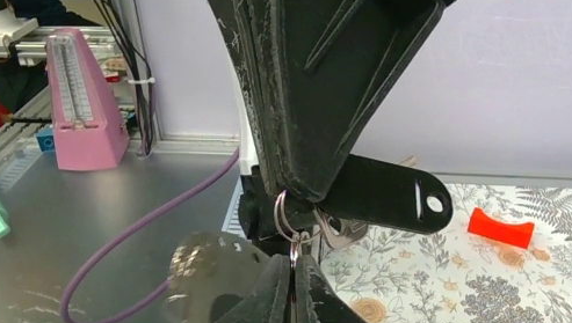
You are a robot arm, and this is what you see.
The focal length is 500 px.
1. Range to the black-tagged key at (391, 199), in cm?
The black-tagged key at (391, 199) sits about 15.6cm away.
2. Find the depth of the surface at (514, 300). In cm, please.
53.9cm, roughly.
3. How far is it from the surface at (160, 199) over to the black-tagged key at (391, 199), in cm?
approx 60.1cm
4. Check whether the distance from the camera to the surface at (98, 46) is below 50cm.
no
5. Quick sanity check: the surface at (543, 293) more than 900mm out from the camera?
no
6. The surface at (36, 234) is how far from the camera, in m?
0.654m or so.
